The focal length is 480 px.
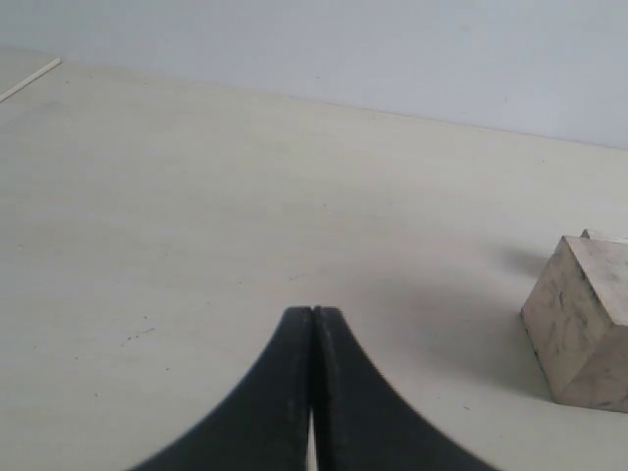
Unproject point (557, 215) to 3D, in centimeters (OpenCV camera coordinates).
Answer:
(19.0, 0.1, 37.7)

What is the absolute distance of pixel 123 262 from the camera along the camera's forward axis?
0.278m

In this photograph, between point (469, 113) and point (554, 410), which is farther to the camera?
point (469, 113)

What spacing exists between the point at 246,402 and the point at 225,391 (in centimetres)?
15.6

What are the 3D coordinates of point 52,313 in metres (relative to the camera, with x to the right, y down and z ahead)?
(-0.129, 0.050, 0.243)

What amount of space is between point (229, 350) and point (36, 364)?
8.5 centimetres

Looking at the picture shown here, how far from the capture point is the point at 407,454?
0.202 ft

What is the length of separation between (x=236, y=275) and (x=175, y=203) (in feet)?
0.273

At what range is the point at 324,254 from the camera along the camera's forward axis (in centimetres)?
30.5

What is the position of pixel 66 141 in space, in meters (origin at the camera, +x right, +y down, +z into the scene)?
(-0.190, -0.056, 0.377)

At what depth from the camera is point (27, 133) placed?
1.241 feet

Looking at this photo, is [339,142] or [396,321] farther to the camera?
[339,142]

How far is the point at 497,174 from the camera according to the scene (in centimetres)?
42.4

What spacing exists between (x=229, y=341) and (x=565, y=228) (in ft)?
0.874

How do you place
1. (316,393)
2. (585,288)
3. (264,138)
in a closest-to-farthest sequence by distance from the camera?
1. (316,393)
2. (585,288)
3. (264,138)

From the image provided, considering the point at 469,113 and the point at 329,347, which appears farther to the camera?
the point at 469,113

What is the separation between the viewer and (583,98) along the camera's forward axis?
1.604 feet

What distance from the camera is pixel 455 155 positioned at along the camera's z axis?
446 mm

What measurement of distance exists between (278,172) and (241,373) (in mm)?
189

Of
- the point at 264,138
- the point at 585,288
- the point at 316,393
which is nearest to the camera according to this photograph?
the point at 316,393

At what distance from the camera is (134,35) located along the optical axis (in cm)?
49.4

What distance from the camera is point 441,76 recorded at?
0.489m

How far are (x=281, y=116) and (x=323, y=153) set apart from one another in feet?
0.257
